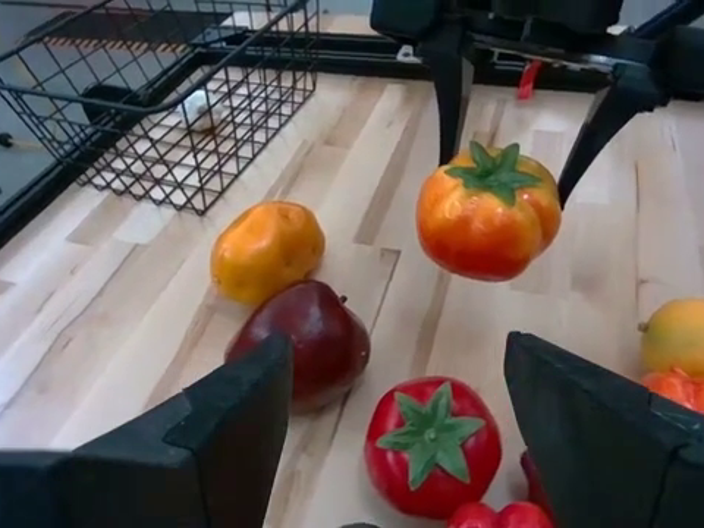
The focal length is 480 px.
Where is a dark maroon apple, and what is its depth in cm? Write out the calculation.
Position in the image: (305, 313)
Edge pixels: (257, 308), (355, 380)
Span in the image = sqrt((355 - 257)**2 + (380 - 308)**2) = 122 px
Physical span ~ 7.1 cm
Depth = focal length * physical span / span in the image = 480 * 7.1 / 122 = 27.9 cm
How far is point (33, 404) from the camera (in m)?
0.323
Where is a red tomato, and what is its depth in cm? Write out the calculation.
Position in the image: (433, 453)
Edge pixels: (364, 448), (500, 448)
Span in the image = 500 - 364 = 136 px
Physical span ~ 6.6 cm
Depth = focal length * physical span / span in the image = 480 * 6.6 / 136 = 23.3 cm
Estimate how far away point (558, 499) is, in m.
0.083
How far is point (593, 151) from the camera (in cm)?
25.7
